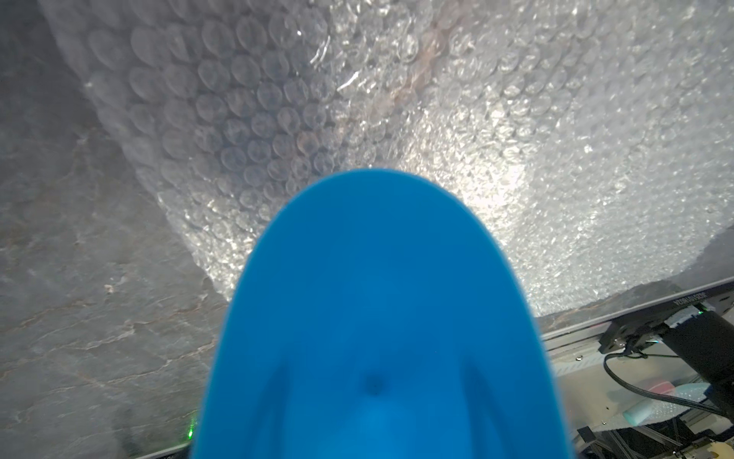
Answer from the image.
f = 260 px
1. Is the bubble wrap near (559, 109) sitting left or right of the fingertips?
right
2. How far must you still advance to be level with the bubble wrap near (559, 109) in inches?
3.2
